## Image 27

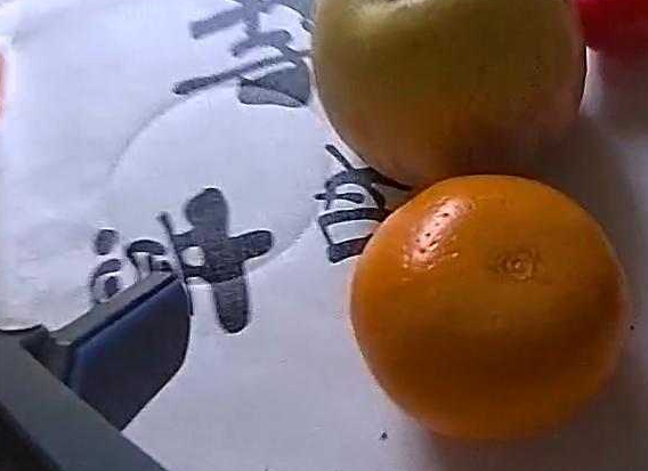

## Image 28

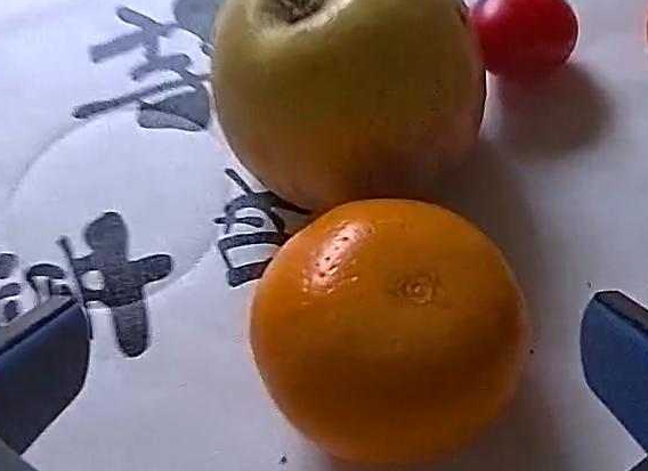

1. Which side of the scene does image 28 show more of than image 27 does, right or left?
right
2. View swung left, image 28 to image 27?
yes
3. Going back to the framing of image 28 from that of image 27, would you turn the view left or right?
right
